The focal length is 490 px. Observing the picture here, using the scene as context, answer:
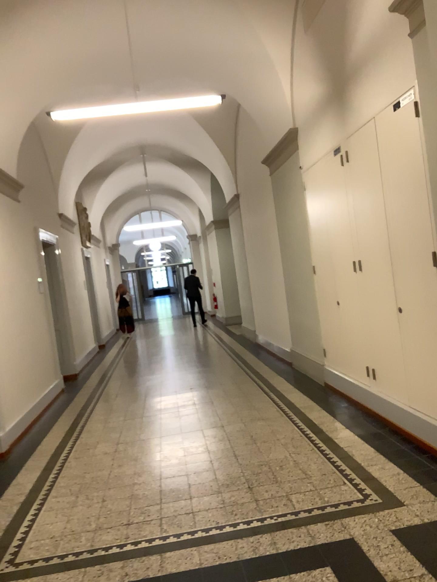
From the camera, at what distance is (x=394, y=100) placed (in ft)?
11.1

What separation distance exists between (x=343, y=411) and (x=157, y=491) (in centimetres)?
202

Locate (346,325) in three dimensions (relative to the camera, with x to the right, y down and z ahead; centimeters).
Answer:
(126, 36, 490)

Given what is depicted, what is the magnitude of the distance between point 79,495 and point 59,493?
0.63ft

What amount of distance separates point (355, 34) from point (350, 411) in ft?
10.6

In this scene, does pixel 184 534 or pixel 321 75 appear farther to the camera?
pixel 321 75

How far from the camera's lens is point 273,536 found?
8.73 feet

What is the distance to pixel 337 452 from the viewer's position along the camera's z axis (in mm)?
3689

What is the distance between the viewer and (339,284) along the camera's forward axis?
4949 millimetres

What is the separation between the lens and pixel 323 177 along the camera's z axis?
500 cm

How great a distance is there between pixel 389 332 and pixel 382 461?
102cm

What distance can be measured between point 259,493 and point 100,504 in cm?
108

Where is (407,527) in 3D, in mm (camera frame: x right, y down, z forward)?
(993, 1259, 2596)

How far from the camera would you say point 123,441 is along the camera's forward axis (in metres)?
4.59

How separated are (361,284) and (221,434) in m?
1.85

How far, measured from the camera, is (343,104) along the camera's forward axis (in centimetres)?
427

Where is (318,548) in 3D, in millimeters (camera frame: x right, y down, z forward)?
(504, 1313, 2494)

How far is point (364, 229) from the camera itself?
4.20 m

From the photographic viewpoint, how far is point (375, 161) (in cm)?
380
